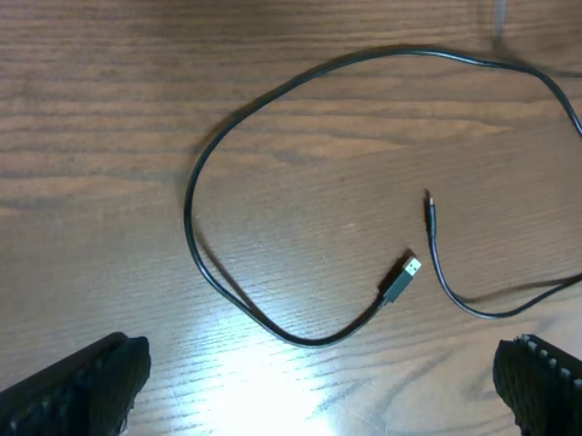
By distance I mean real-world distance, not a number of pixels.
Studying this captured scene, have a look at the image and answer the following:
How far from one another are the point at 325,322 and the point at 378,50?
0.215 meters

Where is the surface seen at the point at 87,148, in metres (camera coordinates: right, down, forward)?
(-0.131, -0.045, 0.267)

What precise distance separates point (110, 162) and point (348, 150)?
0.166 metres

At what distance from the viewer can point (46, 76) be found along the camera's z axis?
0.259m

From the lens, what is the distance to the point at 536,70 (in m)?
0.324

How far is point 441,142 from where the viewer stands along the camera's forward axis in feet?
1.027

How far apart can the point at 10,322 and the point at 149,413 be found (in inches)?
4.32

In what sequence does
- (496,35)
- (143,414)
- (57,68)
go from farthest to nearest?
(496,35)
(143,414)
(57,68)

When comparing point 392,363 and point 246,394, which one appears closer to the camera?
point 246,394

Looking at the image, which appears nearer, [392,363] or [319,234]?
[319,234]

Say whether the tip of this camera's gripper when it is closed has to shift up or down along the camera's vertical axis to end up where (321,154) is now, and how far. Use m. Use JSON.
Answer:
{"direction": "up", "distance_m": 0.082}

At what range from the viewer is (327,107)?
0.963ft

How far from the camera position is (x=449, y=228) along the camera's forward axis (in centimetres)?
32.1

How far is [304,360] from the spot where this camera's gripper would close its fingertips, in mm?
226

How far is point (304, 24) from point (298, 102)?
0.184ft

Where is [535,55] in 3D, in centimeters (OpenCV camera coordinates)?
(21.2, -14.2, 32.3)

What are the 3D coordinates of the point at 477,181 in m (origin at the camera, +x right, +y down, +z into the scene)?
(0.158, -0.031, 0.322)

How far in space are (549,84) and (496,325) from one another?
22.0 cm

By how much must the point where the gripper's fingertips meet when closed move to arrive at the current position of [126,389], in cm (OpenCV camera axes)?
(-4.6, 0.7, 0.1)

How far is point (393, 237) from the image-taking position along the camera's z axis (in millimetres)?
312

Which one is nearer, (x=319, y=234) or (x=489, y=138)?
(x=319, y=234)

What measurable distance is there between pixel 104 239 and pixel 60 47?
0.124 meters

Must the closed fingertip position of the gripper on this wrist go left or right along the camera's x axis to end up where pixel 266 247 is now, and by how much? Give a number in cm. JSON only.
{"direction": "left", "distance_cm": 2.5}

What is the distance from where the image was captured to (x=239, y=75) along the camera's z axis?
28.0cm

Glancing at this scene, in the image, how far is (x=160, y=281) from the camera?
28.2 centimetres

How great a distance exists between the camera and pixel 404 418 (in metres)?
0.328

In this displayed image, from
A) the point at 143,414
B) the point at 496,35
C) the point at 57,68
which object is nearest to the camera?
the point at 57,68
